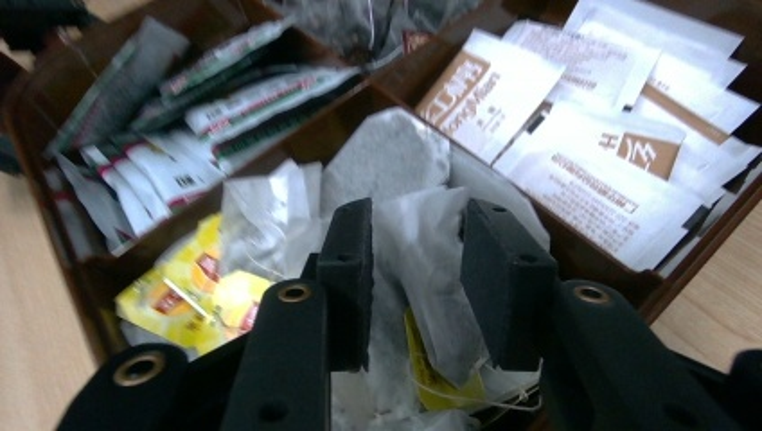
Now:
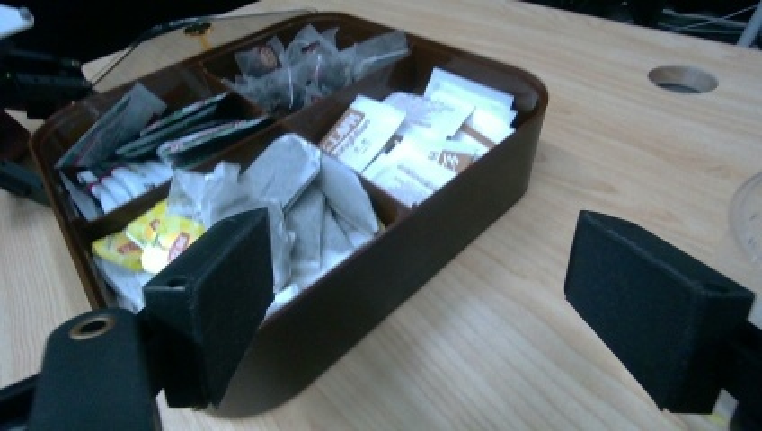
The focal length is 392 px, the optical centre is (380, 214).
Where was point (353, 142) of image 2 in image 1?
[474, 111]
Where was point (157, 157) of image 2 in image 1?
[188, 128]
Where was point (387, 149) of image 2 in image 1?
[530, 126]
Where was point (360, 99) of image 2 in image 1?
[476, 37]
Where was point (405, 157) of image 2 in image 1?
[562, 141]
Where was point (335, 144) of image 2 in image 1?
[444, 112]
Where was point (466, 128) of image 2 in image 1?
[649, 90]
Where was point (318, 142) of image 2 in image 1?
[417, 106]
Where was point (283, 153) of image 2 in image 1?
[386, 142]
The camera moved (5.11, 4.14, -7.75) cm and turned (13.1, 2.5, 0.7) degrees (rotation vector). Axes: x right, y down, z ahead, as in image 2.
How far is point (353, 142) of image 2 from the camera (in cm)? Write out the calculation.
Match in image 1: (474, 111)
Lens distortion: small
Corrected for the turn = (474, 111) rotated by (-13.1, -2.5, -0.7) degrees = (453, 202)
Shift in x = 453 − 353 = 100 px
Pixels from centre = 453 − 380 = 73 px
Depth = (focal length × move right − pixels from centre × move ahead) / shift = (392 × 5.11 − 73 × (-7.75)) / 100 = (2003.12 − (-565.75)) / 100 = 2568.87 / 100 = 25.7 cm
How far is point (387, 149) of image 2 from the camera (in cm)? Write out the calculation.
Match in image 1: (530, 126)
Lens distortion: small
Corrected for the turn = (530, 126) rotated by (-13.1, -2.5, -0.7) degrees = (507, 216)
Shift in x = 507 − 387 = 120 px
Pixels from centre = 507 − 380 = 127 px
Depth = (focal length × move right − pixels from centre × move ahead) / shift = (392 × 5.11 − 127 × (-7.75)) / 120 = (2003.12 − (-984.25)) / 120 = 2987.37 / 120 = 24.9 cm
